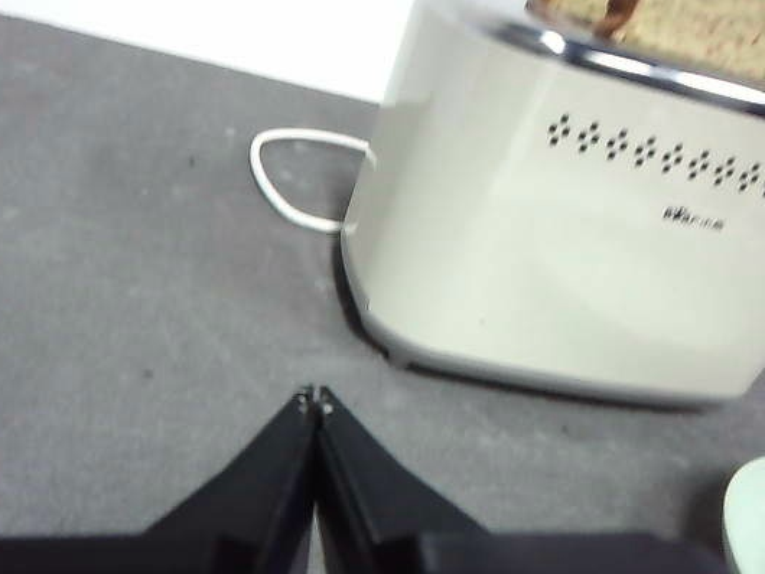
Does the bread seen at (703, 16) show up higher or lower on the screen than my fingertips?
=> higher
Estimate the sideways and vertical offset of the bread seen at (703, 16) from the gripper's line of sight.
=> 6.6 inches to the right, 3.1 inches up
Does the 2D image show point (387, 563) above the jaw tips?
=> no
